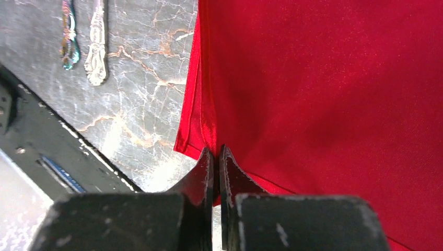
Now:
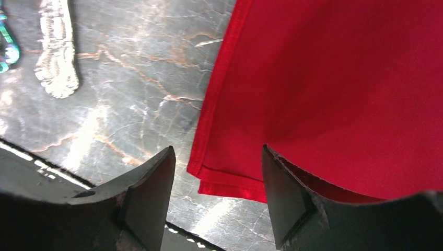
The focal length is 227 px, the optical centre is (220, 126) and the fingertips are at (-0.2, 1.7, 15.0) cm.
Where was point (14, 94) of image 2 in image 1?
[73, 86]
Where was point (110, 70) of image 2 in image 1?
[125, 63]
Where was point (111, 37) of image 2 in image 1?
[126, 40]
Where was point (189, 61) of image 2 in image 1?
[172, 52]
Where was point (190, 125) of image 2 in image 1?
[176, 106]
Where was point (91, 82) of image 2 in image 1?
[114, 74]
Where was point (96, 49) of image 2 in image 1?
[118, 49]
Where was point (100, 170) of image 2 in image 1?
[116, 149]
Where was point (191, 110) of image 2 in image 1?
[176, 93]
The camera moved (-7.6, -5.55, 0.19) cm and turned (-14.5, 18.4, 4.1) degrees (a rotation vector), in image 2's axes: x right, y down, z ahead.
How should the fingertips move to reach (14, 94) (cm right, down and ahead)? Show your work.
Same point in image 1: (73, 86)
Lens distortion: small
Without the rotation = (73, 86) rotated by (14.5, -18.4, -4.1) degrees = (-95, 14)
Shift in x = -95 - 14 = -109 px
Pixels from centre = -95 - 220 = -315 px
Depth = (focal length × move right - pixels from centre × move ahead) / shift = (227 × (-7.6) - (-315) × 0.19) / (-109) = (-1725.2 - (-59.85)) / (-109) = -1665.35 / (-109) = 15.3 cm
Right of the camera ≈ -14.1 cm
Down from the camera ≈ -2.1 cm
From the fingertips = (right, down, depth) - fingertips = (-14.1, -2.1, 15.3) - (-0.2, 1.7, 15.0) = (-13.9, -3.8, 0.3) cm
Would the fingertips close on that exact spot? no
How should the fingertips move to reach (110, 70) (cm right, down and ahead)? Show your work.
Same point in image 1: (125, 63)
Lens distortion: small
Without the rotation = (125, 63) rotated by (14.5, -18.4, -4.1) degrees = (-9, -18)
Shift in x = -9 - 110 = -119 px
Pixels from centre = -9 - 220 = -229 px
Depth = (focal length × move right - pixels from centre × move ahead) / shift = (227 × (-7.6) - (-229) × 0.19) / (-119) = (-1725.2 - (-43.51)) / (-119) = -1681.69 / (-119) = 14.1 cm
Right of the camera = (x - centre x) × depth / focal length = (110 - 220) × 14.1 / 227 = -6.8 cm
Down from the camera = (y - centre y) × depth / focal length = (70 - 126) × 14.1 / 227 = -3.5 cm
From the fingertips = (right, down, depth) - fingertips = (-6.8, -3.5, 14.1) - (-0.2, 1.7, 15.0) = (-6.6, -5.2, -0.9) cm
Would the fingertips close on that exact spot? no
